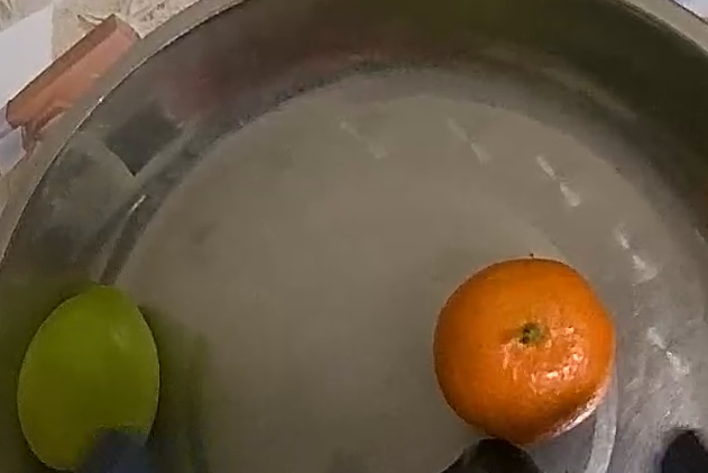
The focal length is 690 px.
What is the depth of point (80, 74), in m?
0.23
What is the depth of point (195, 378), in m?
0.18
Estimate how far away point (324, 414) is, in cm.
17.4
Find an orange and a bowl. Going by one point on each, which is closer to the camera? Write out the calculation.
Orange: pixel (525, 339), depth ~ 13.4 cm
Bowl: pixel (357, 127), depth ~ 19.5 cm
Comparison: 13.4 < 19.5
Closer to the camera: orange
